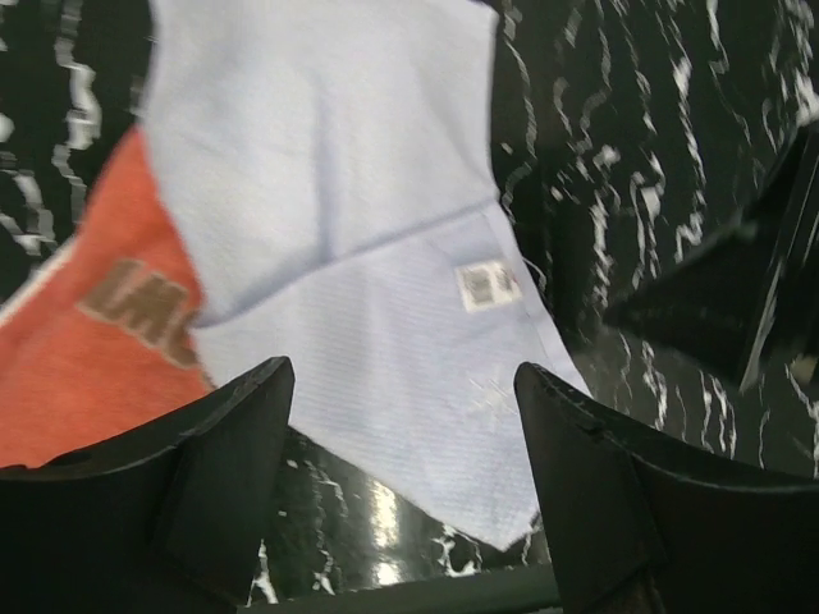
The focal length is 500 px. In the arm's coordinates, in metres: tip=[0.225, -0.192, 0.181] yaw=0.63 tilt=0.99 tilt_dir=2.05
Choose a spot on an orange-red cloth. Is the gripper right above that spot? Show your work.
Orange-red cloth: at (97, 358)
Spot straight below the gripper: (344, 369)
Offset right in the picture ≈ -0.134 m
Offset up in the picture ≈ 0.004 m
Picture right, in the arm's axes = (cos(yaw), sin(yaw)) = (cos(0.63), sin(0.63)) = (0.808, 0.589)
Picture up, in the arm's axes = (-sin(yaw), cos(yaw)) = (-0.589, 0.808)
Move = offset right · picture right + offset up · picture up = -0.134 · (0.808, 0.589) + 0.004 · (-0.589, 0.808) = (-0.111, -0.076) m
Goal = tip + move = (0.225, -0.192) + (-0.111, -0.076) = (0.114, -0.268) m
Distance to move = √((-0.111)² + (-0.076)²) = 0.135 m
Lined up (within 0.02 m)? 0.135 ≥ 0.02, so no
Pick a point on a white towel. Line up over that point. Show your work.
White towel: at (316, 128)
Spot straight below the gripper: (344, 369)
Offset right in the picture ≈ -0.023 m
Offset up in the picture ≈ 0.142 m
Picture right, in the arm's axes = (cos(yaw), sin(yaw)) = (cos(0.63), sin(0.63)) = (0.808, 0.589)
Picture up, in the arm's axes = (-sin(yaw), cos(yaw)) = (-0.589, 0.808)
Move = offset right · picture right + offset up · picture up = -0.023 · (0.808, 0.589) + 0.142 · (-0.589, 0.808) = (-0.102, 0.101) m
Goal = tip + move = (0.225, -0.192) + (-0.102, 0.101) = (0.123, -0.091) m
Distance to move = √((-0.102)² + 0.101²) = 0.144 m
Lined up to begin with (within 0.02 m)? 0.144 ≥ 0.02, so no
